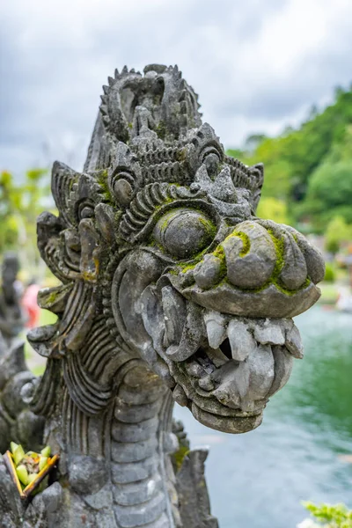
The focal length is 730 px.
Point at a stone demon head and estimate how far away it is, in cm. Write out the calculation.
Position in the image: (172, 260)
Endpoints: (109, 78), (236, 432)
Apparent size = sqrt((236 - 109)^2 + (432 - 78)^2) = 376 px
Actual size: about 65.0 cm
Depth = focal length * actual size / apparent size = 730 * 65.0 / 376 = 126.2 cm
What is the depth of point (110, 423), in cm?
147.5
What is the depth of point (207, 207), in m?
1.222
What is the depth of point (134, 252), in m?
1.295
